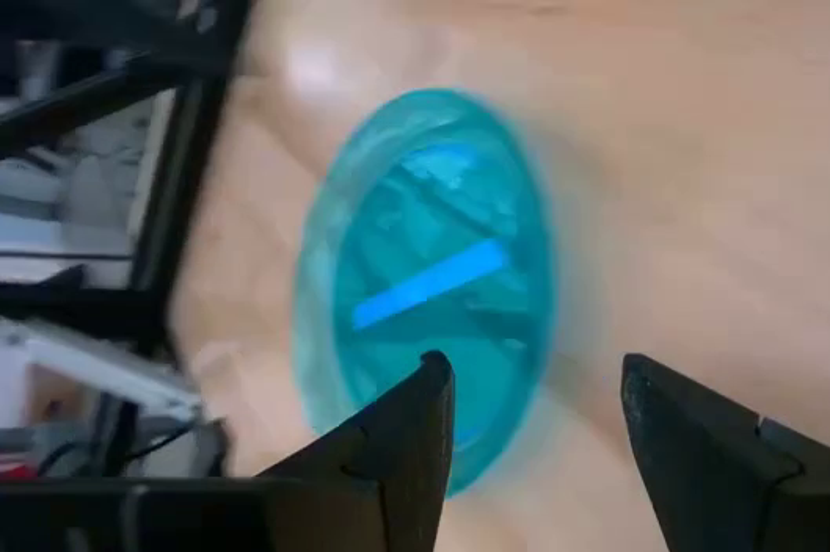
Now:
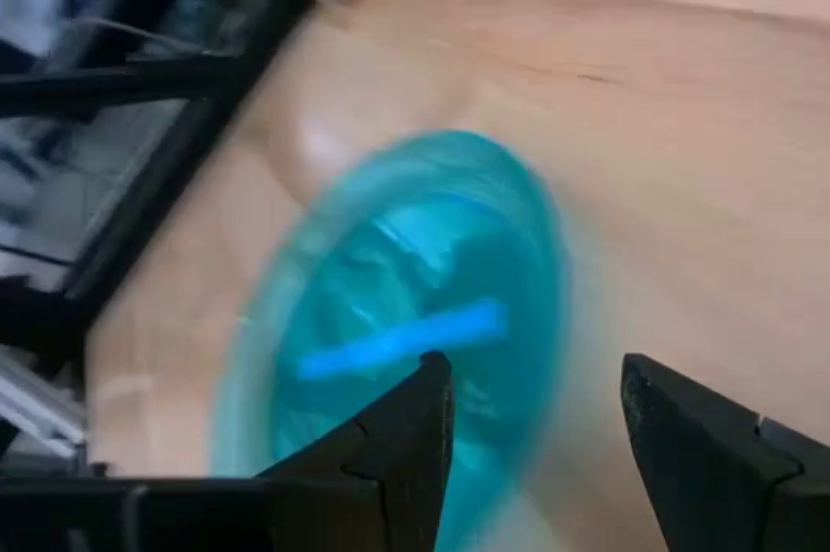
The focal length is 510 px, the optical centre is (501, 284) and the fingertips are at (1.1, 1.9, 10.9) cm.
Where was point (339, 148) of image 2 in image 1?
[334, 106]
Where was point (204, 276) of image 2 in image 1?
[250, 251]
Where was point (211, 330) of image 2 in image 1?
[270, 298]
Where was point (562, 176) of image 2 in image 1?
[533, 115]
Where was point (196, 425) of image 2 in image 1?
[285, 379]
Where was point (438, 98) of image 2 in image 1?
[410, 47]
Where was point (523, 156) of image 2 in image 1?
[495, 99]
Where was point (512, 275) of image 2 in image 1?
[506, 216]
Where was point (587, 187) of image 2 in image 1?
[556, 123]
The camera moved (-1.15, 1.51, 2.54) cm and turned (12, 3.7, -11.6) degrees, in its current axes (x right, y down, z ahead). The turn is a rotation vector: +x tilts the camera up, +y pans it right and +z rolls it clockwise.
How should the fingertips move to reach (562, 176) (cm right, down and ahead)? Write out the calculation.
In image 1: (533, 115)
Lens distortion: small
Without the rotation = (533, 115) rotated by (-12, -3.7, 11.6) degrees = (521, 233)
Parallax in y = 233 - 176 = 57 px
Pixels from centre = 233 - 284 = -51 px
Depth = (focal length * move down - pixels from centre * move ahead) / parallax = (510 * 1.51 - (-51) * 2.54) / 57 = (770.1 - (-129.54)) / 57 = 899.64 / 57 = 15.8 cm
Right of the camera = (x - centre x) * depth / focal length = (562 - 501) * 15.8 / 510 = 1.9 cm
Down from the camera = (y - centre y) * depth / focal length = (176 - 284) * 15.8 / 510 = -3.3 cm
From the fingertips = (right, down, depth) - fingertips = (1.9, -3.3, 15.8) - (1.1, 1.9, 10.9) = (0.8, -5.2, 4.9) cm
Would the fingertips close on that exact spot? no
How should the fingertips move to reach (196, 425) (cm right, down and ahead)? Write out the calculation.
In image 1: (285, 379)
Lens distortion: small, but the parallax is too slight for a reliable depth
Depth by eye: about 23.0 cm
Right of the camera: about -13.9 cm
Down from the camera: about 6.4 cm
From the fingertips = (right, down, depth) - fingertips = (-13.9, 6.4, 23.0) - (1.1, 1.9, 10.9) = (-15.0, 4.5, 12.1) cm
Would the fingertips close on that exact spot? no
